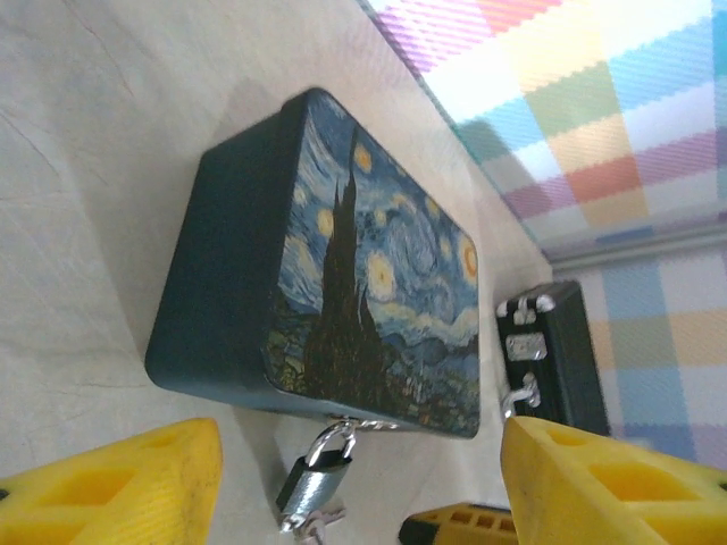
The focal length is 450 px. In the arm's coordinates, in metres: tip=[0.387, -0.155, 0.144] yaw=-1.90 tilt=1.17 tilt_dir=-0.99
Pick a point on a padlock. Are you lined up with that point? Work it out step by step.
Padlock: at (309, 487)
Going straight down, the gripper lands at: (78, 444)
Error right in the image ~ 0.095 m
Error up in the image ~ -0.020 m
Image right, in the arm's axes = (cos(yaw), sin(yaw)) = (cos(-1.90), sin(-1.90)) = (-0.323, -0.946)
Image up, in the arm's axes = (-sin(yaw), cos(yaw)) = (0.946, -0.323)
Move = error right * image right + error up * image up = 0.095 * (-0.323, -0.946) + (-0.020) * (0.946, -0.323) = (-0.050, -0.083) m
New position = tip + move = (0.387, -0.155) + (-0.050, -0.083) = (0.337, -0.238) m
Distance to move = sqrt((-0.050)**2 + (-0.083)**2) = 0.097 m
Lined up (within 0.02 m)? 0.097 >= 0.02, so no
